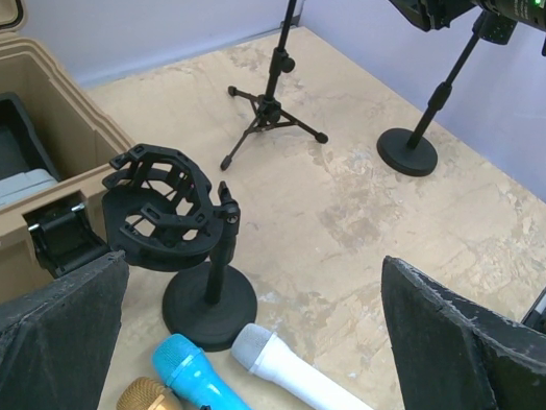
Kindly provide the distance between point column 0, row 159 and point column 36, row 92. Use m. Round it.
~0.09 m
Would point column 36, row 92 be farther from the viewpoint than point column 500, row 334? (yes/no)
yes
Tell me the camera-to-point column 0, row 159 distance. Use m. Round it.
~0.52 m
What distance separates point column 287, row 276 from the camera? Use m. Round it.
~0.58 m
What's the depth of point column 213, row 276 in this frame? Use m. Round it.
~0.47 m
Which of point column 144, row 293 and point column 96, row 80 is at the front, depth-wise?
point column 144, row 293
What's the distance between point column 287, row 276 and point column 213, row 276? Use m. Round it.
~0.13 m
